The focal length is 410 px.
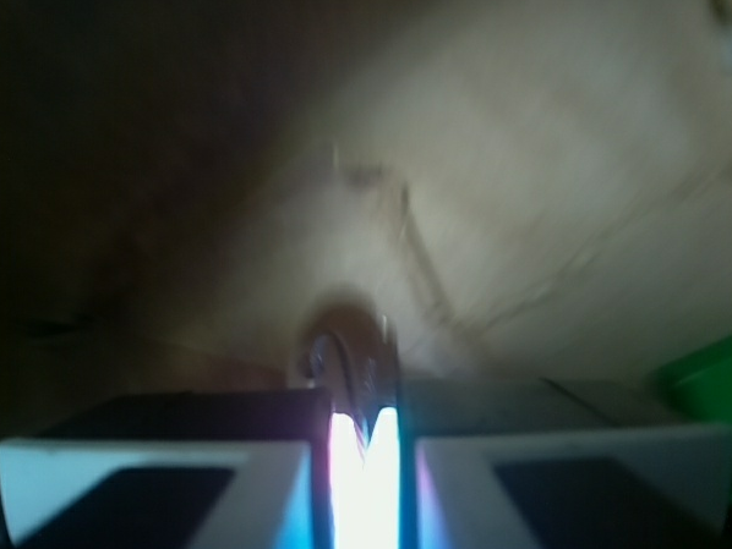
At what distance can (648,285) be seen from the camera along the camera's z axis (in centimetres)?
9.3

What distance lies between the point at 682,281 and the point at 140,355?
142 mm

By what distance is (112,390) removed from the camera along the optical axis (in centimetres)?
11.2

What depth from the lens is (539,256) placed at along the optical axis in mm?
97

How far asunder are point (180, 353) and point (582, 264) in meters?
0.106

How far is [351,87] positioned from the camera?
102mm

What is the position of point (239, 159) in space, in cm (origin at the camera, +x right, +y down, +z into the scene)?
(-3.3, -3.0, 10.4)

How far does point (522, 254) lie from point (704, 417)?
0.169ft

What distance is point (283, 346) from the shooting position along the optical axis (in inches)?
4.13

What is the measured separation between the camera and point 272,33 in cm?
9.4

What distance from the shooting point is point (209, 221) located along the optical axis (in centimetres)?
10.6

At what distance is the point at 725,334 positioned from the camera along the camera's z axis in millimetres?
89

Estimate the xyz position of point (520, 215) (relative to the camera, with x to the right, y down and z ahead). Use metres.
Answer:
(0.037, -0.014, 0.098)

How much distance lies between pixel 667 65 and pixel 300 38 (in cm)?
9.0

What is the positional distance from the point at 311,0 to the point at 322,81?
1.8 cm

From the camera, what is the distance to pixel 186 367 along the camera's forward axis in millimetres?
109

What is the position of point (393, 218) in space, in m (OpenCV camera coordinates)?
(0.007, -0.014, 0.102)

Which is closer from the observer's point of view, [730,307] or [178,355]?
[730,307]

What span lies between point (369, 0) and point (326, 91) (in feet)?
0.079
